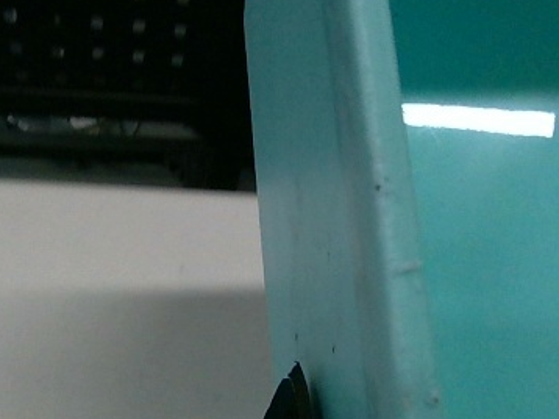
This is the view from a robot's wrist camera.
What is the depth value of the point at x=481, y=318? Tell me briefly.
Close to 6.3 in.

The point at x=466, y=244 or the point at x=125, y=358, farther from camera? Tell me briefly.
The point at x=125, y=358.

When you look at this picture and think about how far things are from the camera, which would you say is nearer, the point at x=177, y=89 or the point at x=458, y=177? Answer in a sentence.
The point at x=458, y=177 is closer to the camera.

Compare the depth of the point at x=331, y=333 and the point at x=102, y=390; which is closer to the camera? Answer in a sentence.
The point at x=331, y=333 sits closer.

